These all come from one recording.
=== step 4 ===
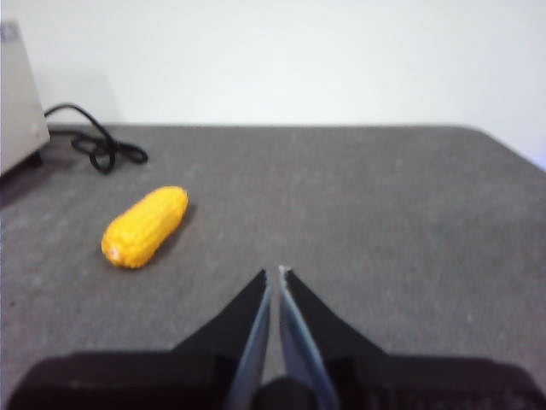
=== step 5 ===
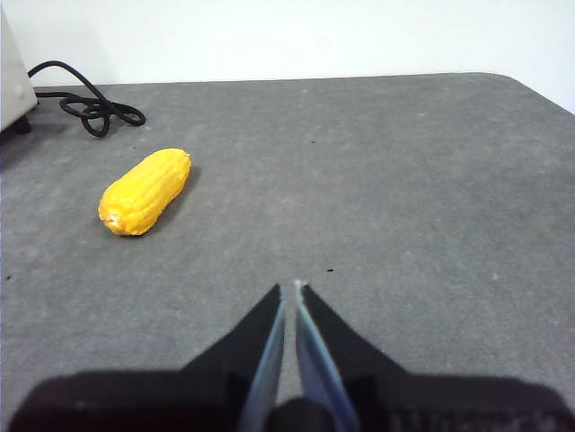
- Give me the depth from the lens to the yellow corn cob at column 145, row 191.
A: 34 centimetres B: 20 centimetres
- A
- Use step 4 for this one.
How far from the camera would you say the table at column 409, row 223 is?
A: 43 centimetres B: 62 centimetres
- A
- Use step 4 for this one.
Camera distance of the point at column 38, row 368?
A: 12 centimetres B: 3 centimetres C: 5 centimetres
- C
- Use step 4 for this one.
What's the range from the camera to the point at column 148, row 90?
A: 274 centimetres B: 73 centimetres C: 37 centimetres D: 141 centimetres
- B
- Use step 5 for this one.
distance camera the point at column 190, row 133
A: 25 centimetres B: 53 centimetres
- B
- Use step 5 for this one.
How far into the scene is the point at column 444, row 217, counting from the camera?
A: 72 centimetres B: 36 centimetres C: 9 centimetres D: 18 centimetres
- B
